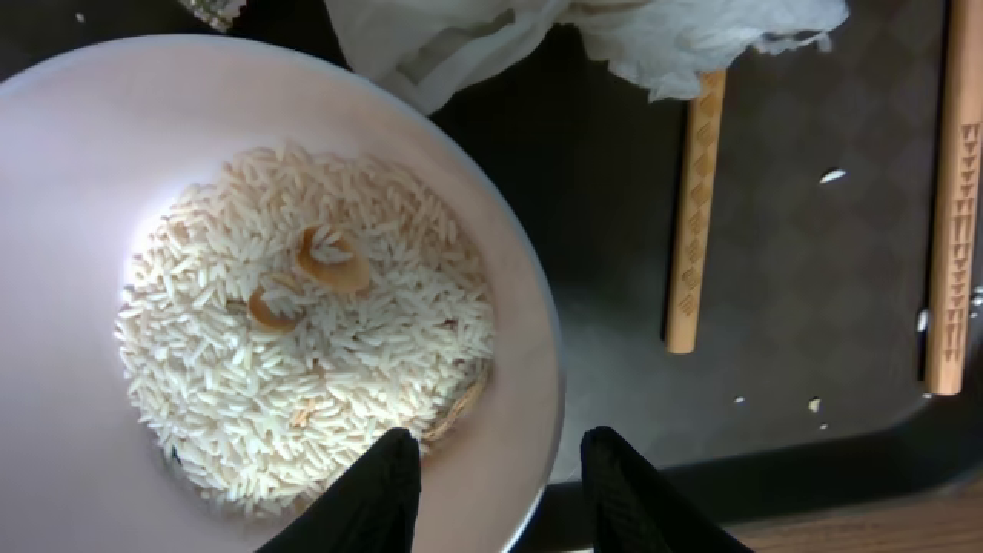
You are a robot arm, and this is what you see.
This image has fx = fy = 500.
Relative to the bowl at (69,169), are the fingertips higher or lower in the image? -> Lower.
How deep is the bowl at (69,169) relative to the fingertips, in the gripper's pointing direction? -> 2.3 centimetres.
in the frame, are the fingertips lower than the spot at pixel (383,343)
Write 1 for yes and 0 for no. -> 1.
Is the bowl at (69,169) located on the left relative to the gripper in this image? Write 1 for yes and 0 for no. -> 1
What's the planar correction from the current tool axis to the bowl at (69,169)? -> 8.0 centimetres to the left and 4.9 centimetres up.
